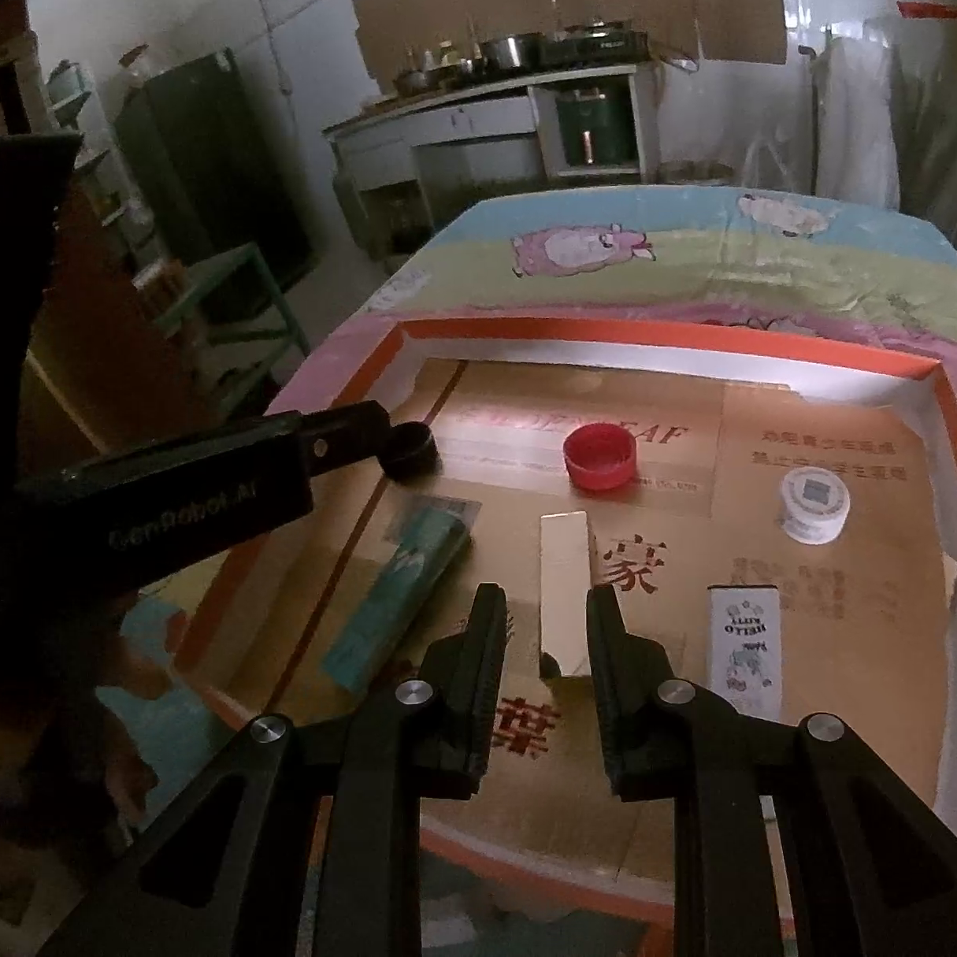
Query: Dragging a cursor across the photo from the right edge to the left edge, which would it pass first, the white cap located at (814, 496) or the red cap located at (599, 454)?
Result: the white cap
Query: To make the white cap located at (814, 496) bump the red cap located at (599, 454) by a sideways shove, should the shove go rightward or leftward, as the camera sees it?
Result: leftward
